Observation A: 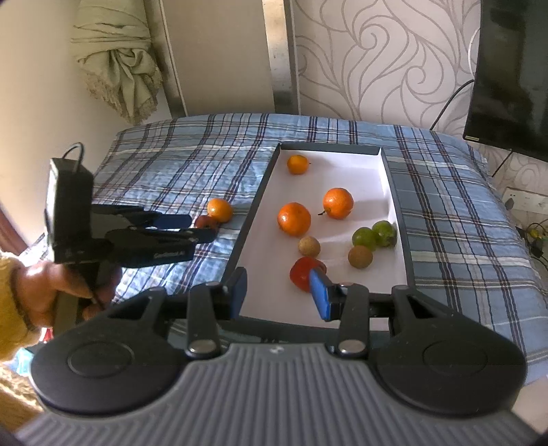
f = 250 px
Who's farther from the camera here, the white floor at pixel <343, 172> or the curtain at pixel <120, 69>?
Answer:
the curtain
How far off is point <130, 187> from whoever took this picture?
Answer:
44.9 centimetres
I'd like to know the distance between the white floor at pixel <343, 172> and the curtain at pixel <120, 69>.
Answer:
64.4 centimetres
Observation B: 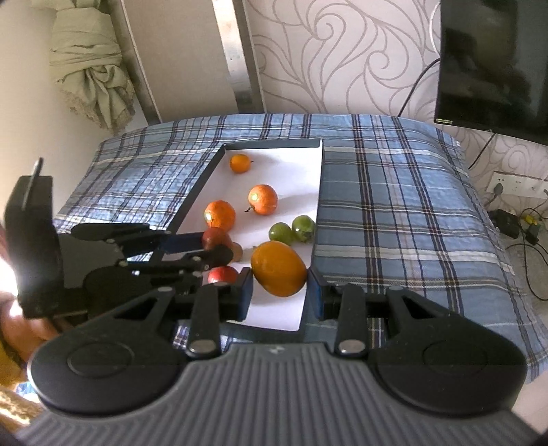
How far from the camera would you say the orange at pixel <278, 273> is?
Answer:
13.9 centimetres
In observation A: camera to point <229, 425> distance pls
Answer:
3.2 centimetres
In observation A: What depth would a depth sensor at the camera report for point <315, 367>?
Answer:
4.9 centimetres
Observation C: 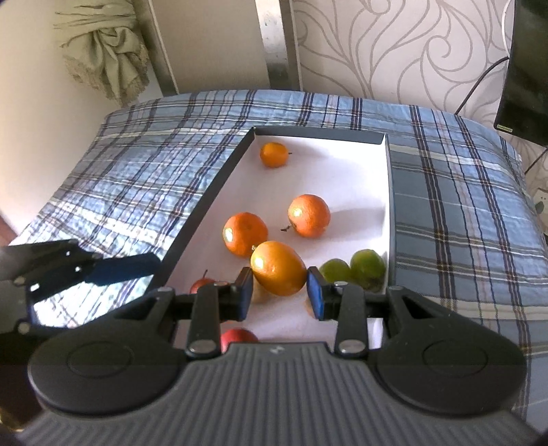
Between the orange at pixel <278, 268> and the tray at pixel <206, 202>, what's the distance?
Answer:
13.8 centimetres
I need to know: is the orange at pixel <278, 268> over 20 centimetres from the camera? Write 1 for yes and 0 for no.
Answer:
0
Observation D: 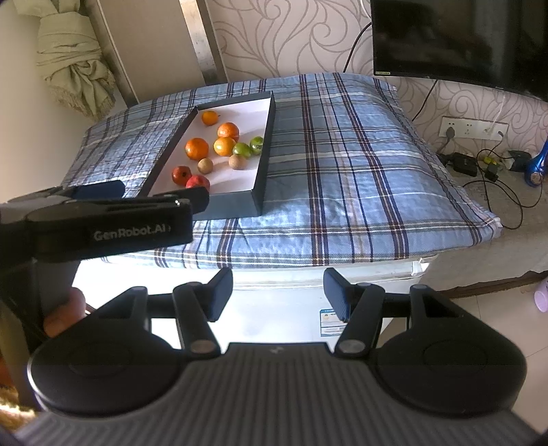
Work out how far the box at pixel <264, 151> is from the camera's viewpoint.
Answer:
35.2 centimetres
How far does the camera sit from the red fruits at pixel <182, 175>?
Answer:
36.1 centimetres
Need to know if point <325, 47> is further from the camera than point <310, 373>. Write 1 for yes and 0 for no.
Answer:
1
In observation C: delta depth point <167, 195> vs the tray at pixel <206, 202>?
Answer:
7.6 centimetres
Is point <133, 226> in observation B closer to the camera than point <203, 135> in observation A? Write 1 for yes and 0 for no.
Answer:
1
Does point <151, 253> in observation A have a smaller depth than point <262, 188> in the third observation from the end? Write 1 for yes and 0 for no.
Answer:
1
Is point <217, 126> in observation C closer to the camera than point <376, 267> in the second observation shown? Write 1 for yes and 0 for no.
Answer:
0
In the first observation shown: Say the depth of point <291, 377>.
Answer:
4.6 centimetres
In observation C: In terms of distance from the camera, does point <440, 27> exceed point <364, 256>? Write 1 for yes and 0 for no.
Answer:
1
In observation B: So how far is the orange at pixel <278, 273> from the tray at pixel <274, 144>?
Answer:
31.4 centimetres
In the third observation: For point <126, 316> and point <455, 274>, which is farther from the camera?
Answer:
point <455, 274>
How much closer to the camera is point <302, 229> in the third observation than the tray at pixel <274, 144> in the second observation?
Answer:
19.6 centimetres
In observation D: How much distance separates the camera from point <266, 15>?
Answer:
58.3 centimetres
